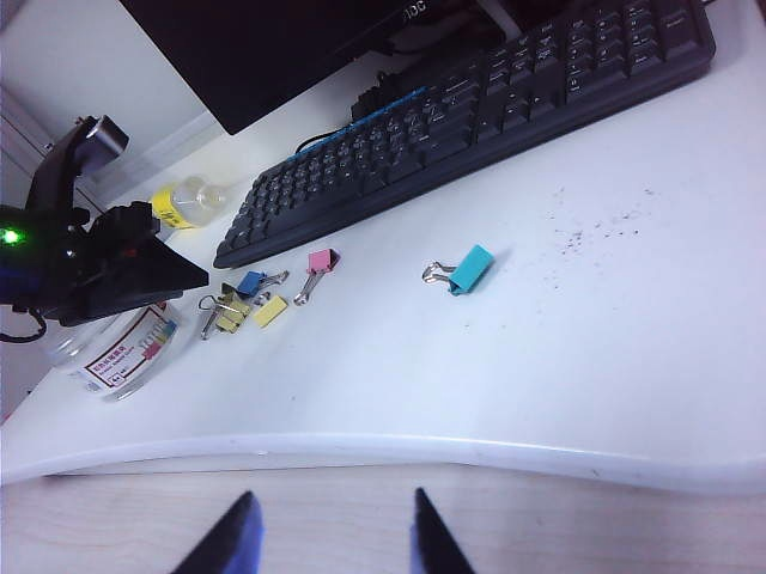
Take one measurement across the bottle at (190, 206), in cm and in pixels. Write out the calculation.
True size ≈ 6.0 cm
Endpoints: (181, 182), (197, 226)
Size in the image = √((197 - 181)² + (226 - 182)²) = 47 px
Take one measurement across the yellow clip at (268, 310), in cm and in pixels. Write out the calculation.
True size ≈ 2.5 cm
Endpoints: (257, 321), (282, 299)
Size in the image = √((282 - 257)² + (321 - 299)²) = 33 px
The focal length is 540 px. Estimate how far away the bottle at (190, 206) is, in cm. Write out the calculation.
Depth = focal length × true size / size in the image = 540 × 6.0 / 47 = 68.9 cm
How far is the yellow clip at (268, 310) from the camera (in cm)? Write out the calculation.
Depth = focal length × true size / size in the image = 540 × 2.5 / 33 = 40.9 cm
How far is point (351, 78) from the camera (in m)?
0.635
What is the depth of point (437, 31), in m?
0.545
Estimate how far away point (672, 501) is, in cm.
21.2
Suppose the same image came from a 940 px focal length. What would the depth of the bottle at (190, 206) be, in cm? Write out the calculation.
Depth = focal length × true size / size in the image = 940 × 6.0 / 47 = 120.0 cm
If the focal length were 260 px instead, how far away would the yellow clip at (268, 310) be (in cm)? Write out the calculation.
Depth = focal length × true size / size in the image = 260 × 2.5 / 33 = 19.7 cm
